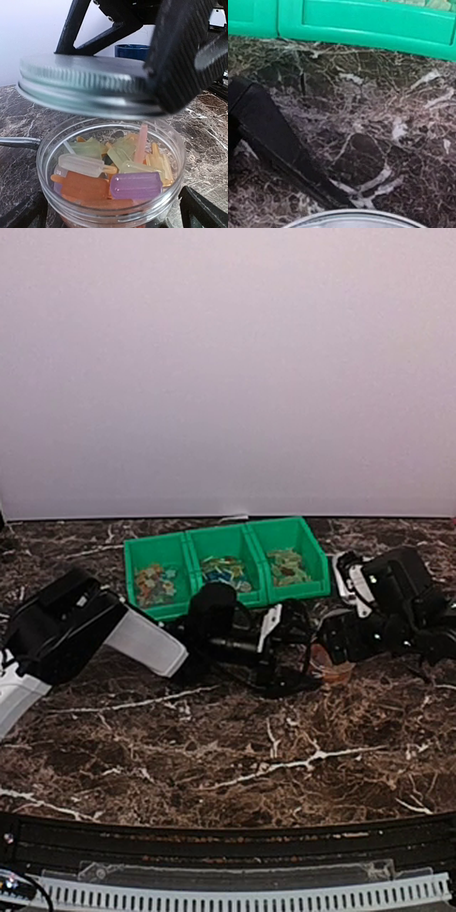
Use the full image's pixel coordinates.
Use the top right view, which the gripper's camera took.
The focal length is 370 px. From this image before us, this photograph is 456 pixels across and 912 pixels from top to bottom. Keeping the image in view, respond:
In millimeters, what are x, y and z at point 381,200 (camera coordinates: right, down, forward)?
(23, 49, 204)

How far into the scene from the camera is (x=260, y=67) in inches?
9.78

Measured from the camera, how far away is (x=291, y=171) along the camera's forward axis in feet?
0.537

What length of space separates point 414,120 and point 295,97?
0.252ft

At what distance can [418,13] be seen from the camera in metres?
0.206

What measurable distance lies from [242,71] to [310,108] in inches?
2.30

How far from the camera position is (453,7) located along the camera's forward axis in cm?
24.7

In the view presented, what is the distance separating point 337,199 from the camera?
16.6 cm

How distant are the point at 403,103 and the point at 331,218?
0.147m

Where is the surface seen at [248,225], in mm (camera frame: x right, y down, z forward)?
(-55, 64, 202)

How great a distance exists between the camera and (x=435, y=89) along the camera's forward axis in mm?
233

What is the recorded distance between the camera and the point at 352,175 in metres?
0.212

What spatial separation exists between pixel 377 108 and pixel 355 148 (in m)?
0.029

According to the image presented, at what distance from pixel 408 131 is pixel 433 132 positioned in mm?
16

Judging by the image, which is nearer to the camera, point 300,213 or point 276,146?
point 276,146

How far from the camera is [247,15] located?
22.0 centimetres

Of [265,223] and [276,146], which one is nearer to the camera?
[276,146]

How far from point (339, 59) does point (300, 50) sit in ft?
0.094

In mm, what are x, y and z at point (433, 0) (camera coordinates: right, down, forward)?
(66, -84, 256)

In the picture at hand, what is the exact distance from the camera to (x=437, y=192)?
8.05 inches
